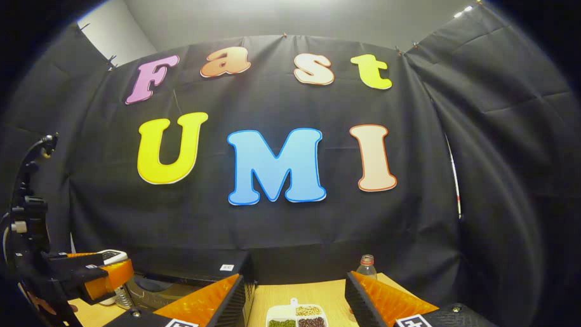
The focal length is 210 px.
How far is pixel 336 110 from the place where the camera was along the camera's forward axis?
2.386 ft

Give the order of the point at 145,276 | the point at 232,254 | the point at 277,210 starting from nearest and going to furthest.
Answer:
the point at 145,276, the point at 232,254, the point at 277,210

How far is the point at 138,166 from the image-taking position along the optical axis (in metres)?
0.618

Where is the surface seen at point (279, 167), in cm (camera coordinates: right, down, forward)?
(-3.5, 1.6, 65.3)

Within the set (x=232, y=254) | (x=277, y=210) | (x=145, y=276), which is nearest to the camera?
(x=145, y=276)

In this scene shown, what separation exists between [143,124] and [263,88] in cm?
51.6

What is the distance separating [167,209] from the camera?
594mm

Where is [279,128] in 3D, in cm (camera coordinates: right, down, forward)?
(-3.9, -13.7, 68.9)

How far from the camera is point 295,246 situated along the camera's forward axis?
0.602 metres

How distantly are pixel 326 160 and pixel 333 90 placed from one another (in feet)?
1.104

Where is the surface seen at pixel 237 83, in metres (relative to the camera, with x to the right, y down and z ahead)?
(-0.206, -0.365, 0.728)

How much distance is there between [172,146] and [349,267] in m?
0.802

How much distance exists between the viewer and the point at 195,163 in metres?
0.641

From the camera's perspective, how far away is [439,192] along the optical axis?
64.8cm

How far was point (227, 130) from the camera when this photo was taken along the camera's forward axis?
675mm

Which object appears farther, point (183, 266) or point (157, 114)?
point (157, 114)

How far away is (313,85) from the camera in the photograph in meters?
0.751

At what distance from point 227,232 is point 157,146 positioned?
44.8cm

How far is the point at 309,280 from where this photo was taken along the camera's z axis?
58.3cm

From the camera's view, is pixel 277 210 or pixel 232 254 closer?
pixel 232 254

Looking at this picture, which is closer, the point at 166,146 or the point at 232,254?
the point at 232,254

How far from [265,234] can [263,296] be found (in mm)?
236

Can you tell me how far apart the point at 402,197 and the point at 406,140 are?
265mm
